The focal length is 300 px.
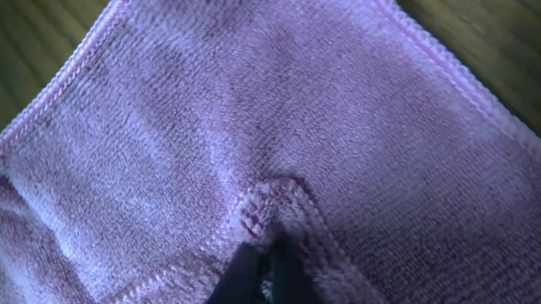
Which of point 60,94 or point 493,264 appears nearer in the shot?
point 493,264

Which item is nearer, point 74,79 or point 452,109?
point 452,109

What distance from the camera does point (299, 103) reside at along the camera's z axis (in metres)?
0.096

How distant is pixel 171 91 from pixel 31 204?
7.0 centimetres

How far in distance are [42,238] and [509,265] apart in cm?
15.6

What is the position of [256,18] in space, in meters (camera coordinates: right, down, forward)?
(-0.005, -0.045, 0.100)

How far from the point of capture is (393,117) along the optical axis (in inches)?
3.58

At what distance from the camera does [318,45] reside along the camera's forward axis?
0.313ft

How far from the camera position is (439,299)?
0.089 metres

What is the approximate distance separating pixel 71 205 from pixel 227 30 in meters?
0.085

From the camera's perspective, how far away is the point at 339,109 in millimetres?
93

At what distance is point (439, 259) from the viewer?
3.54 inches

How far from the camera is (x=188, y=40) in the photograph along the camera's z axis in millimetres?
104

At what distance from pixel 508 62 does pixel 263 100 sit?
7.2cm

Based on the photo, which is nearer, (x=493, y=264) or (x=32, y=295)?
(x=493, y=264)

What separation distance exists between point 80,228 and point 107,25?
0.247 ft

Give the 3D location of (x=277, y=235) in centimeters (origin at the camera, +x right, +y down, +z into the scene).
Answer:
(0.2, 2.6, 9.5)

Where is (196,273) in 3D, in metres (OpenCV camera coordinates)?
(-0.025, 0.040, 0.098)

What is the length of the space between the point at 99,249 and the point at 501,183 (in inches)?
5.20

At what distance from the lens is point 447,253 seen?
90 mm

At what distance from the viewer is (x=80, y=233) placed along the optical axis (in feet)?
0.348
